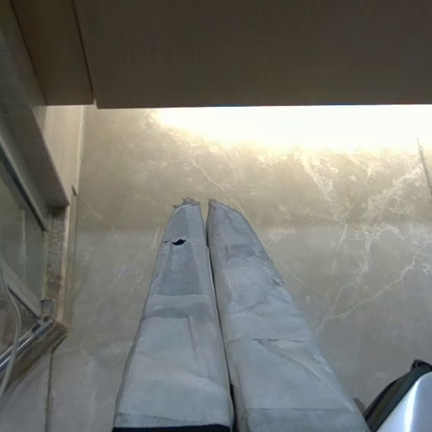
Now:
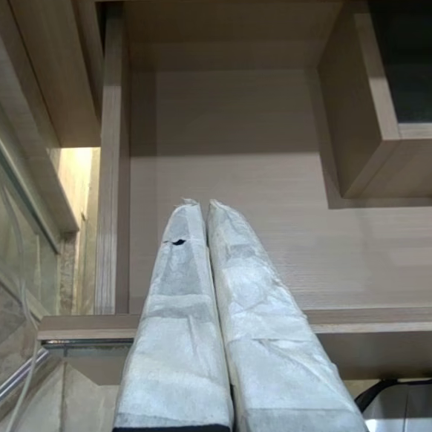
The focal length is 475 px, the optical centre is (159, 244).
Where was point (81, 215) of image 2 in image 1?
[71, 189]
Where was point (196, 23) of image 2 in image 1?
out of view
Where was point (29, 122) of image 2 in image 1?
[5, 65]
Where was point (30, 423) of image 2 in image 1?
[12, 418]
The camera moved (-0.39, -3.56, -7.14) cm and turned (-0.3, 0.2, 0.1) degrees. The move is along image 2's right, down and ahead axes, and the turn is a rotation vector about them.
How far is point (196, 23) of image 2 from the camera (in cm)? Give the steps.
Match in image 1: out of view, so can't triangulate
Depth by eye ≈ 53.4 cm
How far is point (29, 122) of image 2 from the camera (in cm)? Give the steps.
Match in image 1: (5, 65)
Lens distortion: small
With the camera's turn undone = (5, 65) rotated by (0.3, -0.2, -0.1) degrees = (3, 62)
Parallax in y = 62 - 122 = -60 px
Pixels from centre = 62 - 244 = -182 px
Depth = (focal length · move down - pixels from centre · move ahead) / parallax = (475 · (-3.56) - (-182) · (-7.14)) / (-60) = (-1691 - 1299.48) / (-60) = -2990.48 / (-60) = 49.8 cm
